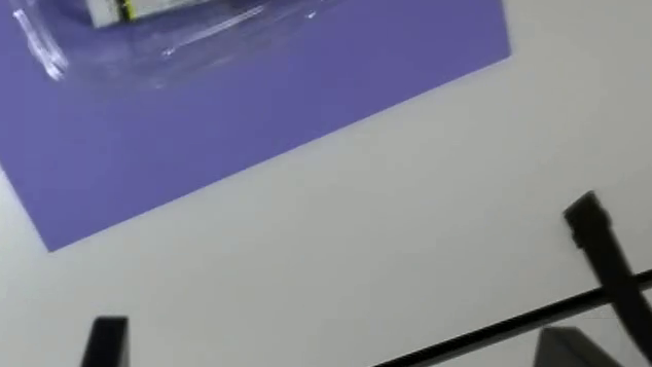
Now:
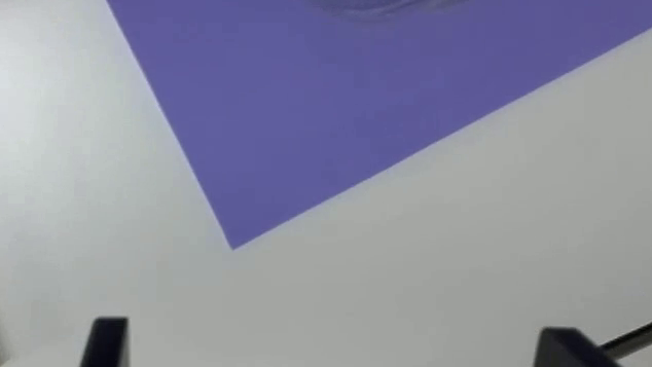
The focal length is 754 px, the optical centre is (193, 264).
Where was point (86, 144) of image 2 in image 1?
out of view
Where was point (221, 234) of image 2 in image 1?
[40, 241]
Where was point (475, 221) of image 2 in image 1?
[254, 250]
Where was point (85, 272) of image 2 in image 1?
out of view
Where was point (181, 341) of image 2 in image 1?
[10, 324]
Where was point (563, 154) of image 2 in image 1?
[324, 203]
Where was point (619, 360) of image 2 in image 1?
out of view
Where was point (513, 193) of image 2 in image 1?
[285, 231]
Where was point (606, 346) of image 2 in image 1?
out of view
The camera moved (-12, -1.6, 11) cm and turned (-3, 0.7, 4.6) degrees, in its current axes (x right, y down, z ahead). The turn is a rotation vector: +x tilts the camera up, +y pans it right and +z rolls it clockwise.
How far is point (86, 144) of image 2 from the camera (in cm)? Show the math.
In image 1: out of view, so can't triangulate
Depth by eye ≈ 32.9 cm
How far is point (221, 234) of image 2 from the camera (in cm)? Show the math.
In image 1: (40, 241)
Lens distortion: small
Without the rotation = (40, 241) rotated by (3, -0.7, -4.6) degrees = (27, 214)
Shift in x = 27 − 221 = -194 px
Pixels from centre = 27 − 193 = -166 px
Depth = (focal length × move right − pixels from centre × move ahead) ÷ shift = (754 × (-12) − (-166) × 11) ÷ (-194) = (-9048 − (-1826)) ÷ (-194) = -7222 ÷ (-194) = 37.2 cm
